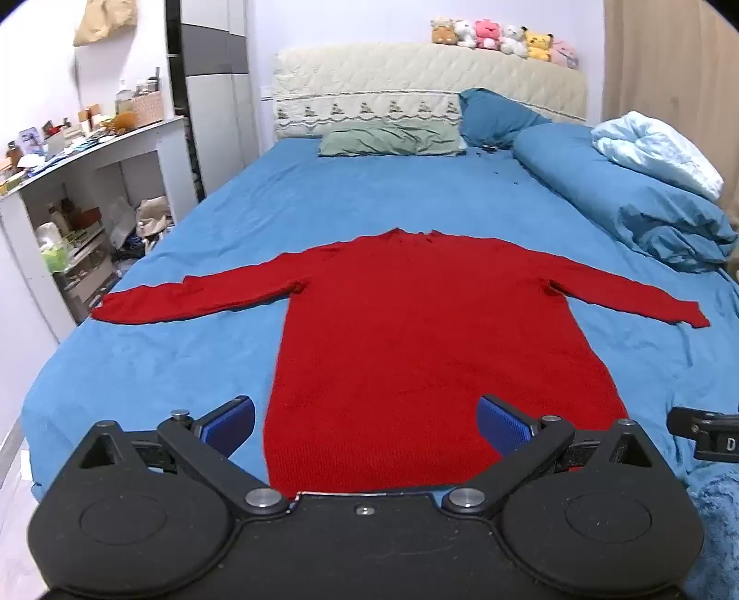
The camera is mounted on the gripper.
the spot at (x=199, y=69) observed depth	1041 millimetres
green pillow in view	yes
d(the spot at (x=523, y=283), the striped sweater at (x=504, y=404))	not found
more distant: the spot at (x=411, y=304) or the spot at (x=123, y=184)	the spot at (x=123, y=184)
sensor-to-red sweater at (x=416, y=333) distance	465 millimetres
